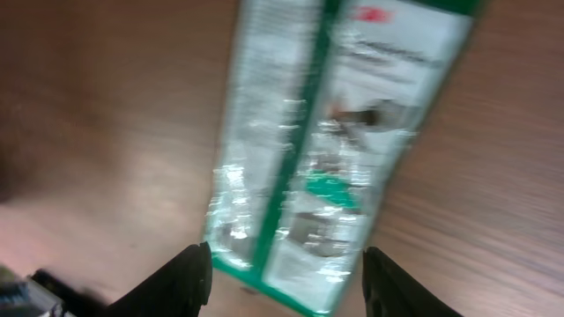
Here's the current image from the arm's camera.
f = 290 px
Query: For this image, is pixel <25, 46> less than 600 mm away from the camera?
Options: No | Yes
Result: Yes
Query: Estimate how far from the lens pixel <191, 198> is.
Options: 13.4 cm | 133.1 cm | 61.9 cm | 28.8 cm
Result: 28.8 cm
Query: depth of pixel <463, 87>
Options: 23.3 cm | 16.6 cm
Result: 16.6 cm
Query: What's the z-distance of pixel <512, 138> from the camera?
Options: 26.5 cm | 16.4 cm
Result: 16.4 cm
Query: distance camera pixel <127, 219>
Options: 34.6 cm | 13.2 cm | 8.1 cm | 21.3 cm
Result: 34.6 cm
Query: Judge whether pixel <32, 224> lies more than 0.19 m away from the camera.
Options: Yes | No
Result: Yes
